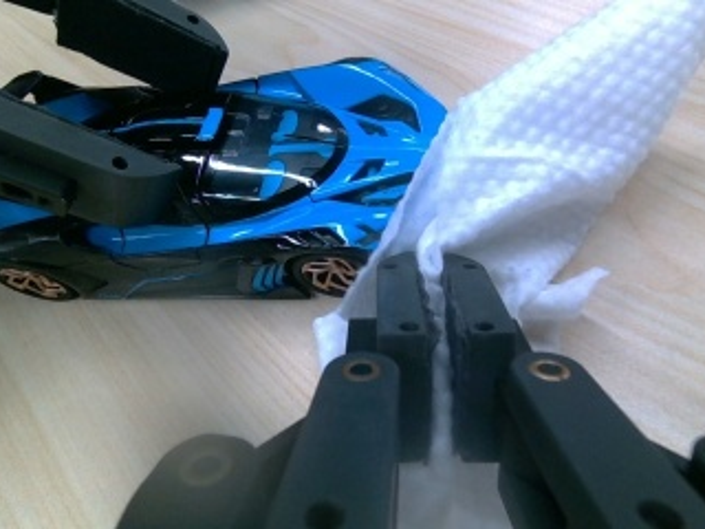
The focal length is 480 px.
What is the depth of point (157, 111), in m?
0.13
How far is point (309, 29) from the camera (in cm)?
19.9
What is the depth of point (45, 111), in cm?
9.3
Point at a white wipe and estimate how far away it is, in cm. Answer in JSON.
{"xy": [543, 142], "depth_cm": 9.2}
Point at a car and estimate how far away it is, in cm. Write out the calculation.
Pixel: (296, 146)
Opposite edges: (180, 92), (183, 297)
Apparent span = √((183 - 180)² + (297 - 92)²) = 205 px
Actual span ≈ 5.6 cm
Depth = focal length · actual span / apparent span = 480 · 5.6 / 205 = 13.1 cm
